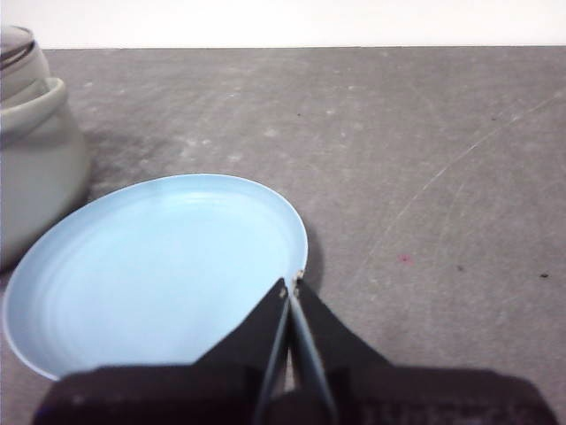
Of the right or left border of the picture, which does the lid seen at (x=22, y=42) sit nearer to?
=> left
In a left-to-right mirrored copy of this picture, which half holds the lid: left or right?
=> right
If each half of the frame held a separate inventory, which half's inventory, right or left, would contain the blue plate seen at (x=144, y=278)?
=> left
